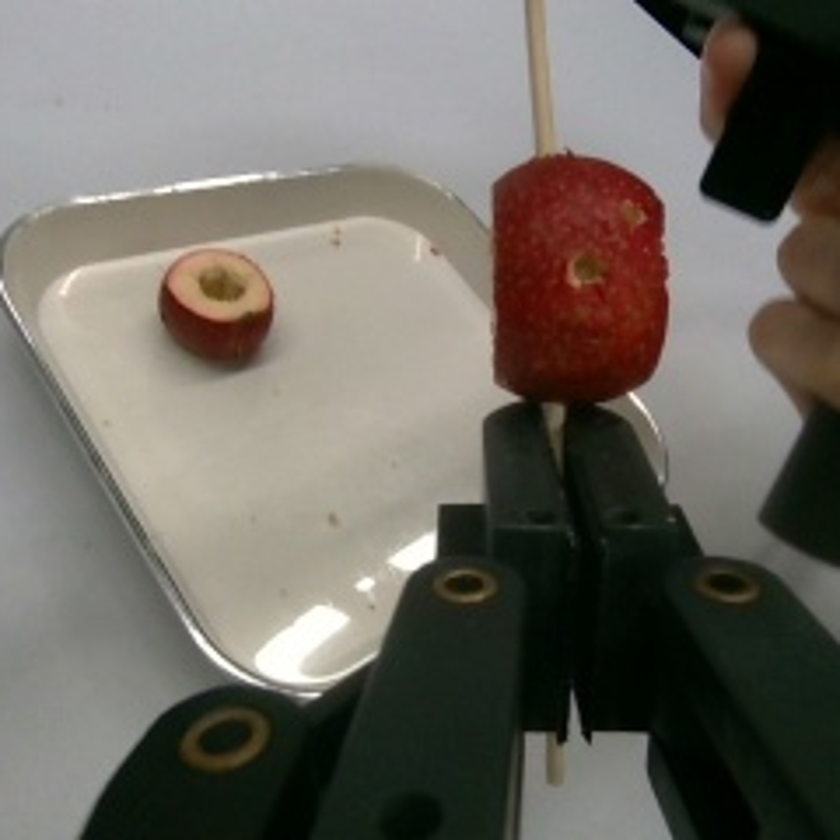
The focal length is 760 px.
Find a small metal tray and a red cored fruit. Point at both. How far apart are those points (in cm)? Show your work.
Small metal tray: at (278, 463), depth ≈ 19.5 cm
Red cored fruit: at (218, 299), depth ≈ 20.8 cm
Offset in the image plane ≈ 4.8 cm
Depth offset = 20.8 - 19.5 = 1.3 cm
Straight-line distance = sqrt(offset in the image plane^2 + depth offset^2) = sqrt(4.8^2 + 1.3^2) = 5.0 cm
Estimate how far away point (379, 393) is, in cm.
22.3
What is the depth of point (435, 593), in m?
0.071
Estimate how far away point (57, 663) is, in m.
0.151
